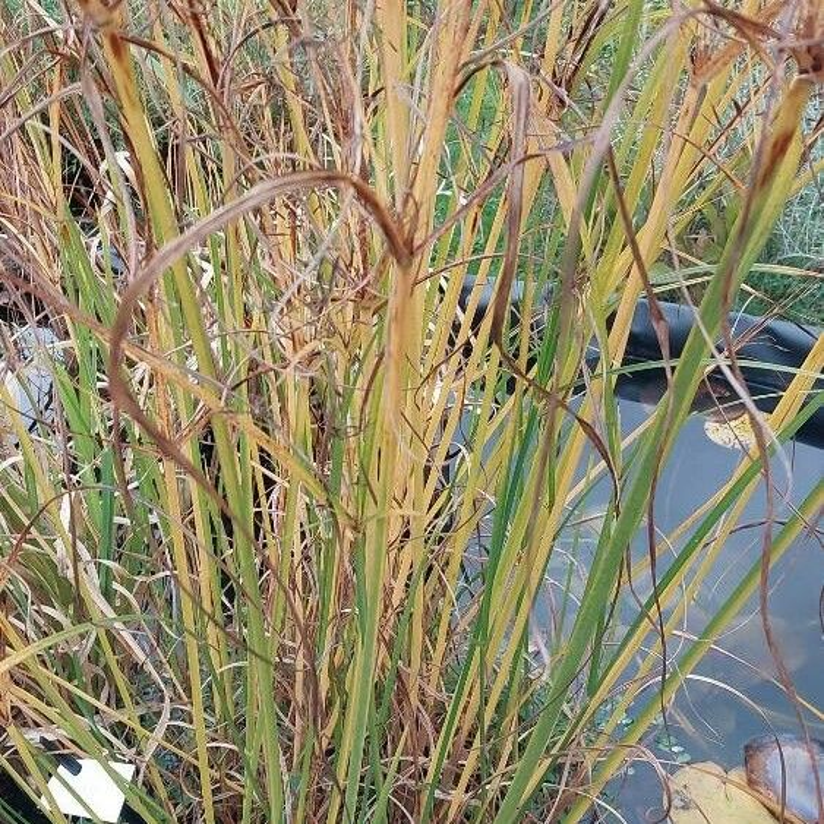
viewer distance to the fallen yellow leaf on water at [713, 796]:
1222 mm
